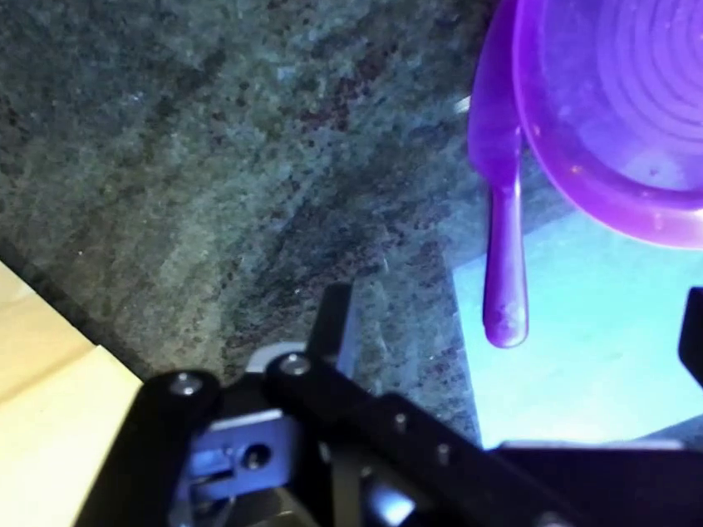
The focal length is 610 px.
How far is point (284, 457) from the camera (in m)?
0.12
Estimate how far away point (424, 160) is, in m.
0.26
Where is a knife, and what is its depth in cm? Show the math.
Position in the image: (504, 184)
Opposite edges: (473, 166), (519, 165)
Size in the image = sqrt((519 - 473)^2 + (166 - 165)^2) = 46 px
Physical size ≈ 1.9 cm
Distance = focal length * physical size / size in the image = 610 * 1.9 / 46 = 25.2 cm
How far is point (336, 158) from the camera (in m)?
0.26
